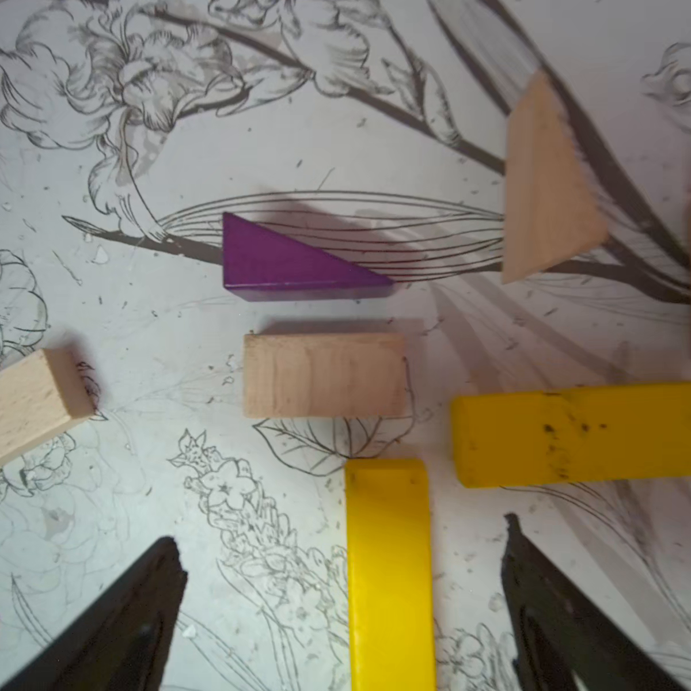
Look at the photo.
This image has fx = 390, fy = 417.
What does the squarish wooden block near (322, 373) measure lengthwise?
about 6.2 centimeters

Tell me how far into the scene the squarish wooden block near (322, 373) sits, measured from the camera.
about 14.4 centimeters

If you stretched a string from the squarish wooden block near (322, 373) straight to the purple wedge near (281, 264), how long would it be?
about 4.0 centimeters

